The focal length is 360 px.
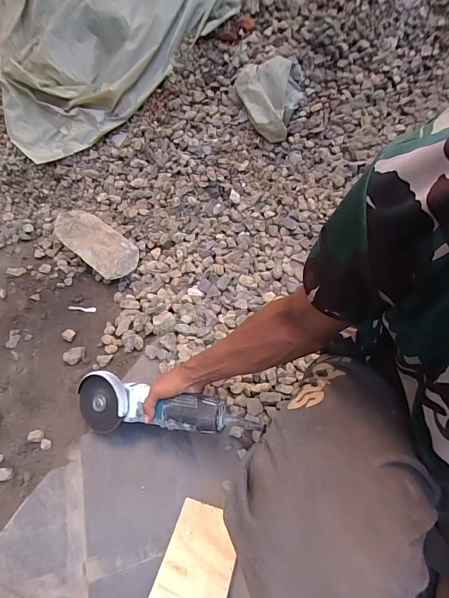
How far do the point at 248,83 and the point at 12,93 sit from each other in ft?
2.30

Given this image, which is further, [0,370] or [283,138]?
[283,138]

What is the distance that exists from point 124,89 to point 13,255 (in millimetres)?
589

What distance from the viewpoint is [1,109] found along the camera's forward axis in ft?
3.64

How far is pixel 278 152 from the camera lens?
1.00 metres

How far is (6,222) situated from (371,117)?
1112 millimetres

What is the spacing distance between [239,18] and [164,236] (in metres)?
0.70

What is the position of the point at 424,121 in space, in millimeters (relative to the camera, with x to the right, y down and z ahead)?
(561, -500, 1008)

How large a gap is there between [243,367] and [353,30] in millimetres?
1073

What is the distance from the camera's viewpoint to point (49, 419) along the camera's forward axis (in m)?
0.72

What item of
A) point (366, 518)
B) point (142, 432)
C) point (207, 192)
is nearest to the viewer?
point (366, 518)

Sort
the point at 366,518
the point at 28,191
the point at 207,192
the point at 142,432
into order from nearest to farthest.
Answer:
the point at 366,518, the point at 142,432, the point at 207,192, the point at 28,191

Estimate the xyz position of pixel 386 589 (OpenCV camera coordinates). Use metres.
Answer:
(0.090, 0.162, 0.200)

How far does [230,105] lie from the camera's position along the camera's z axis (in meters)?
1.04

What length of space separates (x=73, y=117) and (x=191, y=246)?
1.849 ft

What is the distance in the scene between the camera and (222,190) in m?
0.98

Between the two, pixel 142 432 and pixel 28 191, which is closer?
pixel 142 432

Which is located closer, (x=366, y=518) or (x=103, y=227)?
(x=366, y=518)

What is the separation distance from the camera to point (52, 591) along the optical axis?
1.712 feet

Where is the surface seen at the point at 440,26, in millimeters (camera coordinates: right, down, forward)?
(655, -829, 1089)

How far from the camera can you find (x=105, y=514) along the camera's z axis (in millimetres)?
588

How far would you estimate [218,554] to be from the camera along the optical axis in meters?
0.54

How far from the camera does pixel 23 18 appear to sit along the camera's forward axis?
1.09 m
